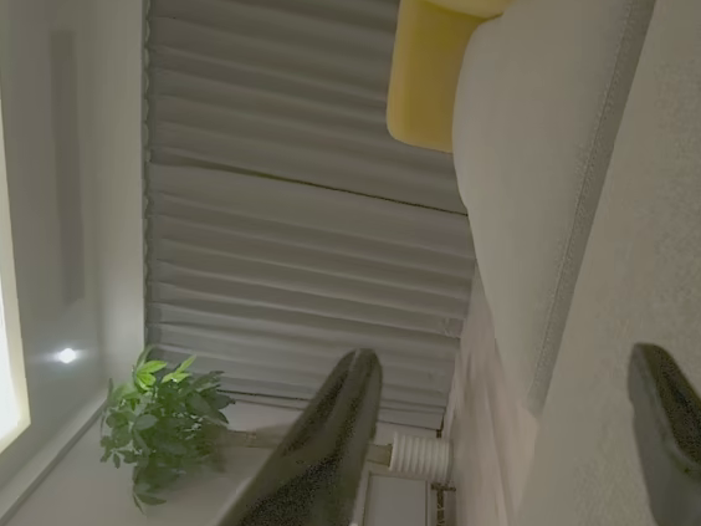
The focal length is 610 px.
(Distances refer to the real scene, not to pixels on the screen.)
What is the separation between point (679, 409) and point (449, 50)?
294.2cm

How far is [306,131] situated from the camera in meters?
3.985

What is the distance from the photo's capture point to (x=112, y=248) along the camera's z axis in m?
4.315

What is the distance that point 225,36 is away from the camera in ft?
12.757

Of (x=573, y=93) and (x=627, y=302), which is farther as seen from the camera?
(x=573, y=93)

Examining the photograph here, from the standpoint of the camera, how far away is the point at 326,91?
3.896 metres

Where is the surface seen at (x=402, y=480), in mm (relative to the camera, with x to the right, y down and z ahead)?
(273, 1205, 3340)

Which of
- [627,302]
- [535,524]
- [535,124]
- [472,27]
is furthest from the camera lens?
[472,27]

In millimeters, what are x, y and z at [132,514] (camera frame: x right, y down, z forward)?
(-1151, 1352, 3502)

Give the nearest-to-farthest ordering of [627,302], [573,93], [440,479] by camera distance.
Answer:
[627,302]
[573,93]
[440,479]

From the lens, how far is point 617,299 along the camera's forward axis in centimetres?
31.8

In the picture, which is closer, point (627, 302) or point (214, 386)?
point (627, 302)

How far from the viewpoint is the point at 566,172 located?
63.5 centimetres

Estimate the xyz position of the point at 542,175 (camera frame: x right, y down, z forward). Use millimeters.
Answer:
(220, -103, 694)

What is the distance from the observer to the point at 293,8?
378.8cm

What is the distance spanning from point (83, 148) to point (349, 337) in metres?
1.927

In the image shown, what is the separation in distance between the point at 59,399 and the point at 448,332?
2.436 metres

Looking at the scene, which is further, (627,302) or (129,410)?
(129,410)

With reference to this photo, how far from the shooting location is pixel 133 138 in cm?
408.5

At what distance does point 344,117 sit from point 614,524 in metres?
3.795

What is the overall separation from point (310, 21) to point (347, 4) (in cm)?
23.8

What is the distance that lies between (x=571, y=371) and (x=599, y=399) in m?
0.072

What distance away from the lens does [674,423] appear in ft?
0.262
